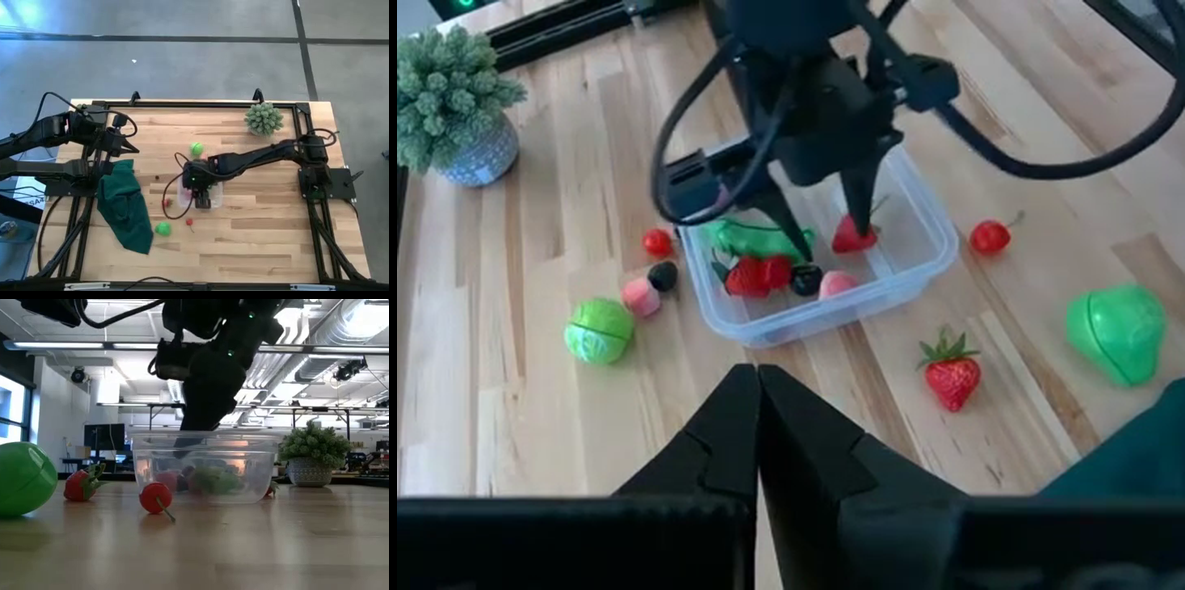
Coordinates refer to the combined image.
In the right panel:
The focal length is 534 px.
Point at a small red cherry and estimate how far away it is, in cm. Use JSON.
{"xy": [988, 238], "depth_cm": 37.5}
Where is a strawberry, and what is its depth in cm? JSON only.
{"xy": [950, 376], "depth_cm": 32.6}
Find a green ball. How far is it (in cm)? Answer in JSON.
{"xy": [600, 330], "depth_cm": 40.5}
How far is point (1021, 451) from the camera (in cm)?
31.8
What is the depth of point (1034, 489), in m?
0.31
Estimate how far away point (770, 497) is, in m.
0.09
